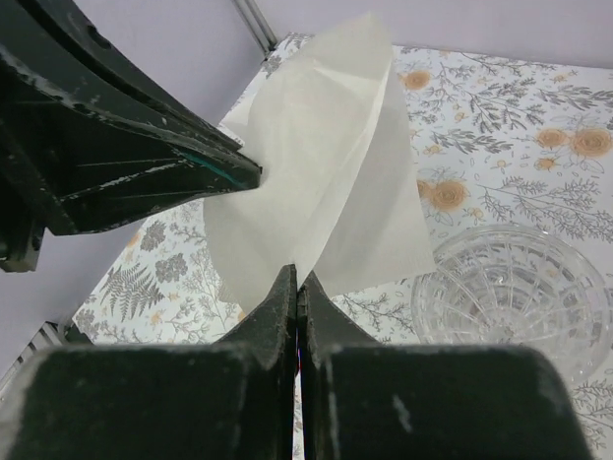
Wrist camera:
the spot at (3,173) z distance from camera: 5 in.
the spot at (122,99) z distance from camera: 5 in.
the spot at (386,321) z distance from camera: 18 in.
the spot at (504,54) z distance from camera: 22 in.
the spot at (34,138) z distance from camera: 5 in.
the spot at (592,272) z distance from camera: 16 in.
